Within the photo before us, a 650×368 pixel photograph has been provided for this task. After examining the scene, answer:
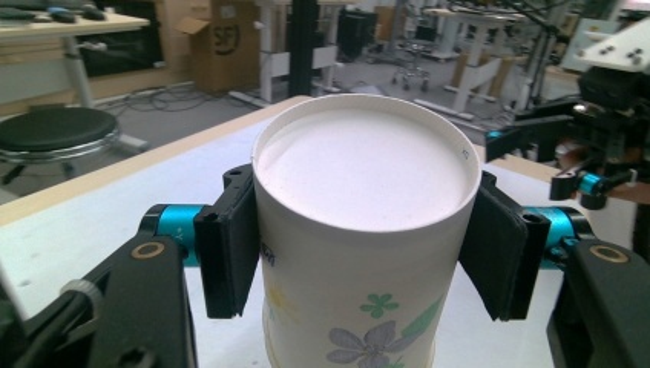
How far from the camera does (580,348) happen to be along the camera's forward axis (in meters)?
0.065

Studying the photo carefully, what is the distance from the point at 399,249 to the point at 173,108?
2.530 meters

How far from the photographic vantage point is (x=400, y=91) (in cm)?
315.9

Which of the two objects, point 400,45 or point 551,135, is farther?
point 400,45

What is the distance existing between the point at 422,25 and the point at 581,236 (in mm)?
4411

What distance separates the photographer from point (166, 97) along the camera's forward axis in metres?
2.461

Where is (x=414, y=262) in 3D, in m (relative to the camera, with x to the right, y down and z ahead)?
(0.020, 0.018, 0.074)

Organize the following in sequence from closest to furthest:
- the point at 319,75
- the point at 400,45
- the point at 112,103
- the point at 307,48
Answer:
the point at 307,48 < the point at 112,103 < the point at 319,75 < the point at 400,45

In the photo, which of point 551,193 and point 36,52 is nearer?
point 551,193

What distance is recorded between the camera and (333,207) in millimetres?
76

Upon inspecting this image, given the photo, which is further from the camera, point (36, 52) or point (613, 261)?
point (36, 52)

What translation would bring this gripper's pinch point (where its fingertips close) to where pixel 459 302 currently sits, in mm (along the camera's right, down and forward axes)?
(109, 98, 180)

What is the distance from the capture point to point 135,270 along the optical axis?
6.3cm

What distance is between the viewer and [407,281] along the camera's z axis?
0.077 m

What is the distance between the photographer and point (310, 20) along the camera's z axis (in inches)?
52.85

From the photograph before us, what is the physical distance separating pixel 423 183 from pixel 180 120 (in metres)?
2.293

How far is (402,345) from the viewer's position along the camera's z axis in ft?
0.292

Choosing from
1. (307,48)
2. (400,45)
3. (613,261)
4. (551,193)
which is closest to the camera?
(613,261)

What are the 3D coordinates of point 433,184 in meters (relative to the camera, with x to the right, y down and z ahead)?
(0.027, 0.000, 0.083)

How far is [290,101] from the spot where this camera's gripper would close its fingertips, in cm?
67.4

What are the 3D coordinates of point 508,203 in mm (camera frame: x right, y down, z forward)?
(45, 5, 81)

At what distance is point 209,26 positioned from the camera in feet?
7.566

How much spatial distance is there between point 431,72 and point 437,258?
13.959ft

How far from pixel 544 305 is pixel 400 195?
0.304 metres

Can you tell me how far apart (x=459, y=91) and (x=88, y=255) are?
2753 mm

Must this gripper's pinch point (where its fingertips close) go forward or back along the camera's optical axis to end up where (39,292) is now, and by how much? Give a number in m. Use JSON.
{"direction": "forward", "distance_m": 0.150}

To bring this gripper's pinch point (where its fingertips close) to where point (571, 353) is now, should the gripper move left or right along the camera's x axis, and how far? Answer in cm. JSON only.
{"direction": "right", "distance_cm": 4.0}
